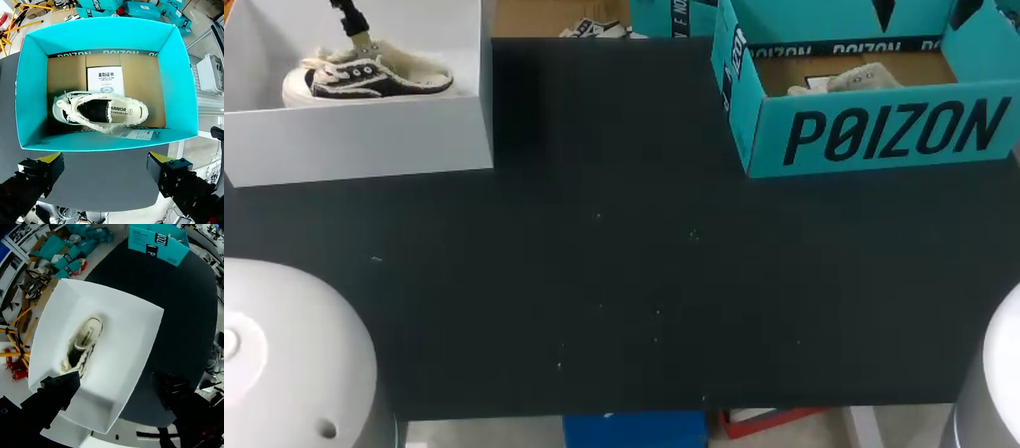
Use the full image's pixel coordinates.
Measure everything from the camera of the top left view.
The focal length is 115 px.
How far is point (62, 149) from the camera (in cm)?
18.4
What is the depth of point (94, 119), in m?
0.287
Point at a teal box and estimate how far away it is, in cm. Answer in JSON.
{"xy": [30, 94], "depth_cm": 24.3}
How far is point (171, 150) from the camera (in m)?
1.101
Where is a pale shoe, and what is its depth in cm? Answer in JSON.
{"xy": [100, 110], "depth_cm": 28.3}
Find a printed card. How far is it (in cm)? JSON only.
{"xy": [101, 78], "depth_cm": 34.5}
